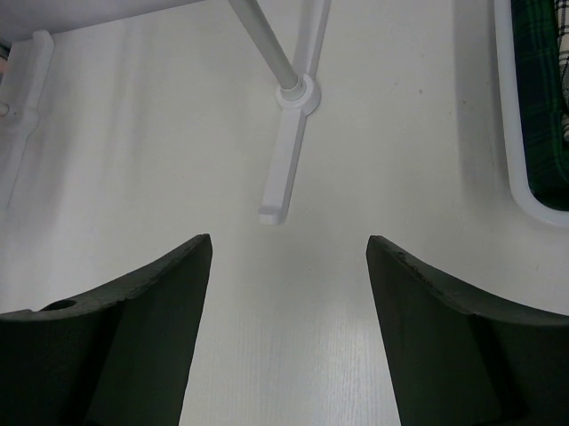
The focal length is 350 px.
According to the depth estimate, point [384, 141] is 15.9 inches from the camera.
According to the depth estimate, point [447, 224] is 14.1 inches from the camera.
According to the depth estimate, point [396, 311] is 4.5 inches from the camera.
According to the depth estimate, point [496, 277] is 13.0 inches from the camera.
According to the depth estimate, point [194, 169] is 18.9 inches from the camera.
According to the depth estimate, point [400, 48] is 16.9 inches from the camera.
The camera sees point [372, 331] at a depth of 14.0 inches.
